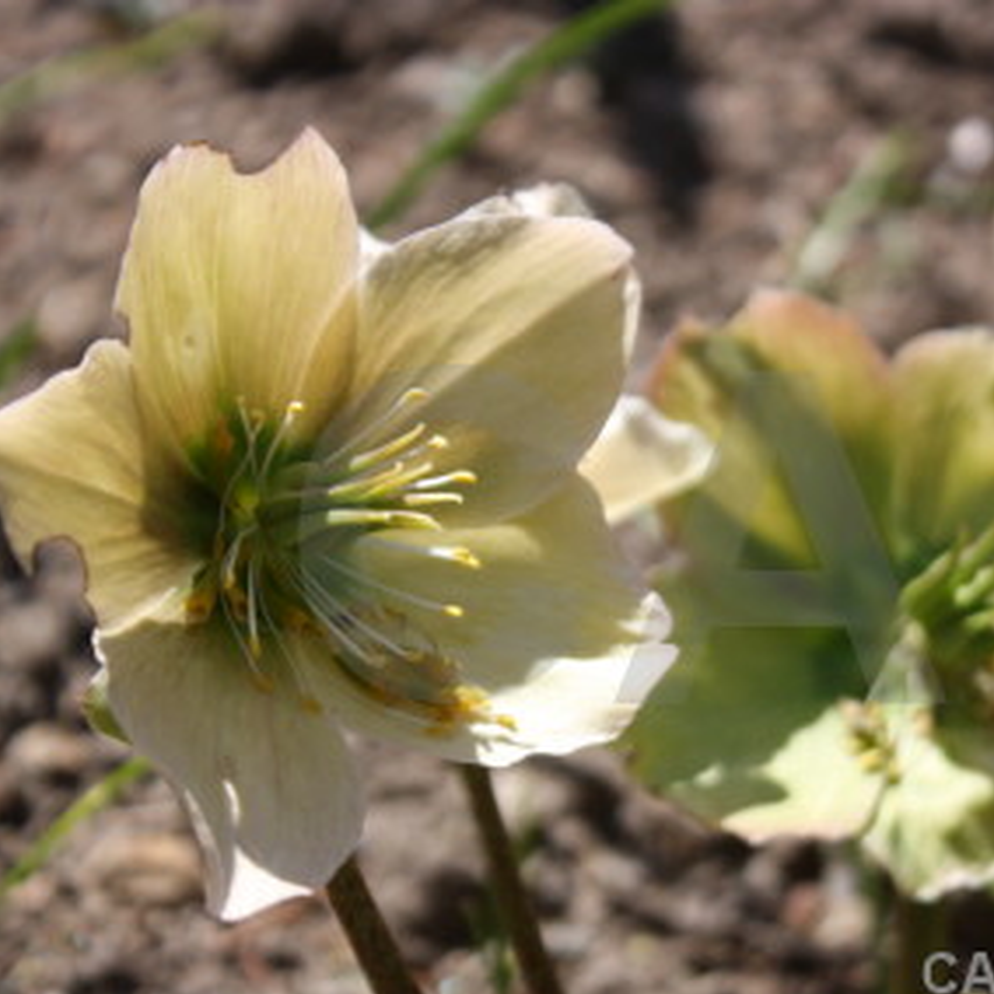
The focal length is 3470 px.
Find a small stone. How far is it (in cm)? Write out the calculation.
Position in the image: (145, 869)
Edge pixels: (85, 862), (201, 873)
Size in the image = √((201 - 85)² + (873 - 862)²) = 117 px
True size ≈ 1.2 cm
Distance from the camera = focal length · true size / size in the image = 3470 · 1.2 / 117 = 35.6 cm
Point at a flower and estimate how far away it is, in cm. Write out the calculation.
Position in the image: (334, 498)
Edge pixels: (313, 134), (334, 869)
Size in the image = √((334 - 313)² + (869 - 134)²) = 735 px
True size ≈ 6.2 cm
Distance from the camera = focal length · true size / size in the image = 3470 · 6.2 / 735 = 29.3 cm
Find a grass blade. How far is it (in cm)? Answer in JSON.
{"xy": [26, 99], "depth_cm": 45.1}
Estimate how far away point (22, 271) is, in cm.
43.7
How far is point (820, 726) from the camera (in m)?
0.316
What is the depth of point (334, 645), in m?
0.297
